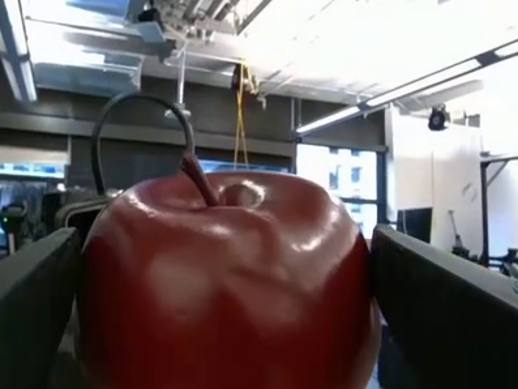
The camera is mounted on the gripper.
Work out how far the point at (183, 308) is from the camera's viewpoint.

Approx. 0.08 metres

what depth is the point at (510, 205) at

Approx. 3.75 metres

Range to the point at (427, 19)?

Approx. 3.50 metres

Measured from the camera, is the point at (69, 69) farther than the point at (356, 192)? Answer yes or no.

No

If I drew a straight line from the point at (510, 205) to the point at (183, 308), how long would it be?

Approx. 4.18 metres

